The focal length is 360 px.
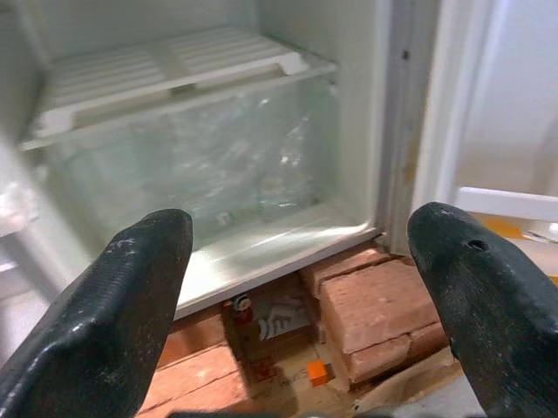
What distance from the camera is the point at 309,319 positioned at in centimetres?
69.4

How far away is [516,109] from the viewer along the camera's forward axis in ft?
1.141

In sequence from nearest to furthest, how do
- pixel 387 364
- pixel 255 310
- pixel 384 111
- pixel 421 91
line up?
1. pixel 421 91
2. pixel 384 111
3. pixel 387 364
4. pixel 255 310

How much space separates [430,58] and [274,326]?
1.777ft

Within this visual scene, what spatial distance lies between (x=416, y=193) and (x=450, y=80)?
0.140 m

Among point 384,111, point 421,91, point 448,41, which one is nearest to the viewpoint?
point 448,41

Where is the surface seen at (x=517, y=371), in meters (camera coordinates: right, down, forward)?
(0.041, 0.028, 0.062)

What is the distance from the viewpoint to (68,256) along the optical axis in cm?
39.8

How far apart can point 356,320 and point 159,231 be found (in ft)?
1.479

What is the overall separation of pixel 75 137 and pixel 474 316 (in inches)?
16.66

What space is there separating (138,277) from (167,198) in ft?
1.435

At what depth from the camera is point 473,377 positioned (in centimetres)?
7.5

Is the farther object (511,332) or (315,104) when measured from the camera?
(315,104)

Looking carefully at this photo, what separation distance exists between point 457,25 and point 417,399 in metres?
0.538

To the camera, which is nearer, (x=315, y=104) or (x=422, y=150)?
(x=422, y=150)

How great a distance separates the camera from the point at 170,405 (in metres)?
0.471

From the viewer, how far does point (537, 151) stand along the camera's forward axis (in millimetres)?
365

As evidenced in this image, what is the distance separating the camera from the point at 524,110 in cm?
34.6

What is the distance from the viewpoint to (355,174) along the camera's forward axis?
1.728 feet

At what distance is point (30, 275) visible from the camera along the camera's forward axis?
1.177ft

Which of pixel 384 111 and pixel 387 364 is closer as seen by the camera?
pixel 384 111

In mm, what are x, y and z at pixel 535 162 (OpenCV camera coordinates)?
(267, -49, 372)

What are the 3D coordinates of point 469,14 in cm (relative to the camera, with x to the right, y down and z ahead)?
(14.1, -14.5, 26.5)
